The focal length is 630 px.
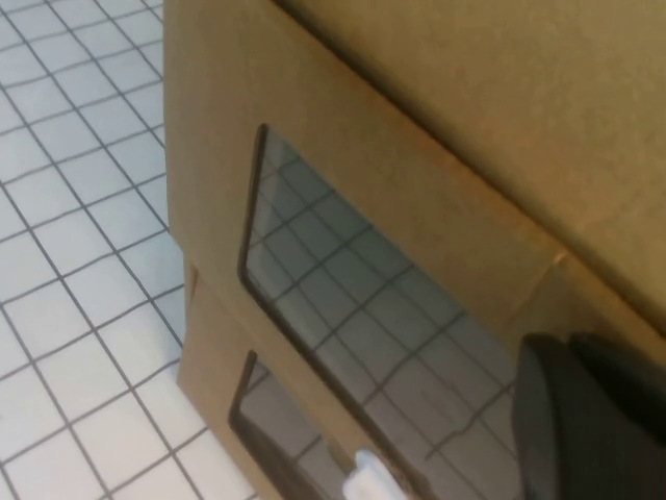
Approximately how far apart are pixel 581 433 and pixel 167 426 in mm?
342

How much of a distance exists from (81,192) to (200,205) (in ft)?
0.906

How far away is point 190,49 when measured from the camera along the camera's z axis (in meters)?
0.191

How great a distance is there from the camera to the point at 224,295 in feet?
0.871

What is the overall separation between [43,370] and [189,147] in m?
0.239

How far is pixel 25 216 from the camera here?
1.509ft

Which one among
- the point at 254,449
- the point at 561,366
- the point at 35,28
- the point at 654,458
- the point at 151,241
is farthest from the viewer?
the point at 35,28

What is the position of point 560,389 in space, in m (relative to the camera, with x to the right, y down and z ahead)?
(0.034, 0.019, 0.093)

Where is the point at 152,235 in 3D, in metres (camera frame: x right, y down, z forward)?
(-0.128, -0.016, 0.467)

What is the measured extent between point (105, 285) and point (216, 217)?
232 millimetres

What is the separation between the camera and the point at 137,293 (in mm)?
436

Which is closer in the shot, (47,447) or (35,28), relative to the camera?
(47,447)

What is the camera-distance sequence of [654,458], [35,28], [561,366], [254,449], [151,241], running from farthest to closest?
[35,28]
[151,241]
[254,449]
[561,366]
[654,458]

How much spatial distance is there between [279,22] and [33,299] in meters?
0.337

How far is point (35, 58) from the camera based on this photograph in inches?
22.28

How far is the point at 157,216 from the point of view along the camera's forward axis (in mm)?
478

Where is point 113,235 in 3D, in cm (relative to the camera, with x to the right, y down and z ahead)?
(-15.4, -1.5, 46.2)

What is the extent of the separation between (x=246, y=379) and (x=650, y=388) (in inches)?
8.99

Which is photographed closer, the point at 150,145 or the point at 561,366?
the point at 561,366

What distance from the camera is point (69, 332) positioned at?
1.353 feet

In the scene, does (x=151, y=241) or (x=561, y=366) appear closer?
(x=561, y=366)

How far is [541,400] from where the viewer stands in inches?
3.96

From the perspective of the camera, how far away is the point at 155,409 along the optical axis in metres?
0.392
